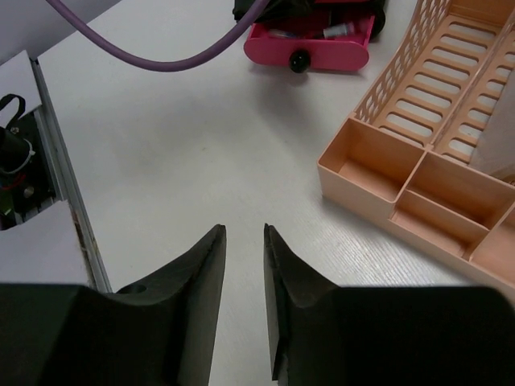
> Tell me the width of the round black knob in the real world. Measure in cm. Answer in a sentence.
It measures about 2.8 centimetres.
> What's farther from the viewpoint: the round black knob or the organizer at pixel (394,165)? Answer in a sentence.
My answer is the round black knob.
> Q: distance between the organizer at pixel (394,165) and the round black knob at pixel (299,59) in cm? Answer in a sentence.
I'd say 19.6 centimetres.
